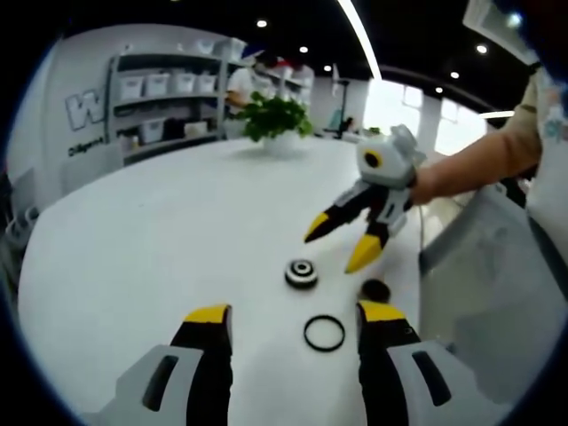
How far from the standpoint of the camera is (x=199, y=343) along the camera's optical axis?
0.063 meters

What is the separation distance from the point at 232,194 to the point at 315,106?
4.897 m

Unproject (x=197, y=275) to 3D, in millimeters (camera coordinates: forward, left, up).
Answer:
(226, 125, -77)

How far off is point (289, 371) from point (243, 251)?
18.5 cm

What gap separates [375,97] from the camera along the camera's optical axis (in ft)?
12.483

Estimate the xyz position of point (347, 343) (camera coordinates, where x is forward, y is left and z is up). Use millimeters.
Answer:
(163, -61, -133)

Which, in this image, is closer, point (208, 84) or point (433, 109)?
point (208, 84)

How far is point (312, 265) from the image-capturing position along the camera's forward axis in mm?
239

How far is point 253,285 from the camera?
0.226m

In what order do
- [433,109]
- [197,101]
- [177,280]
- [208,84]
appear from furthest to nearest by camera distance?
[433,109], [197,101], [208,84], [177,280]

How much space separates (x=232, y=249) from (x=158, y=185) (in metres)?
0.401

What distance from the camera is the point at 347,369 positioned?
0.446ft

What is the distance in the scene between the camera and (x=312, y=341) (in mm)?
166

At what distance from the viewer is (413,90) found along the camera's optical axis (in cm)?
326.7

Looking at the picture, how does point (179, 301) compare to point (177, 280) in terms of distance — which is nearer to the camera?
point (179, 301)

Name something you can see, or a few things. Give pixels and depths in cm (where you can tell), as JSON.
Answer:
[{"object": "wheel", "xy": [300, 274], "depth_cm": 22.3}, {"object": "ring", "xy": [325, 334]}]

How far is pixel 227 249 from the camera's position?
0.913 ft

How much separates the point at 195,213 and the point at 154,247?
0.399 feet
